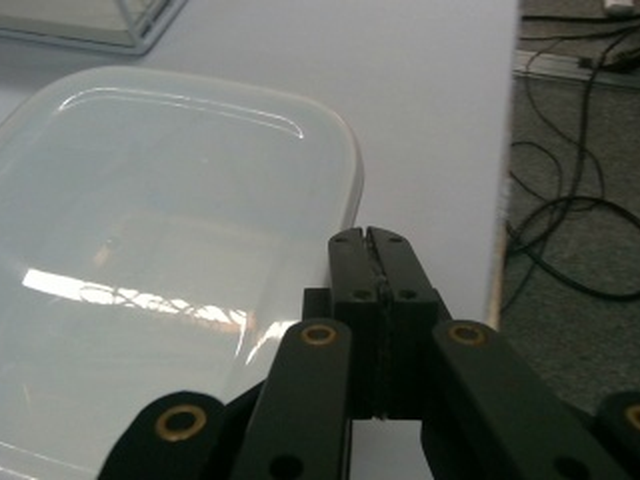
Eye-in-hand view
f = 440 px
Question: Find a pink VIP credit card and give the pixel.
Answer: not in the image

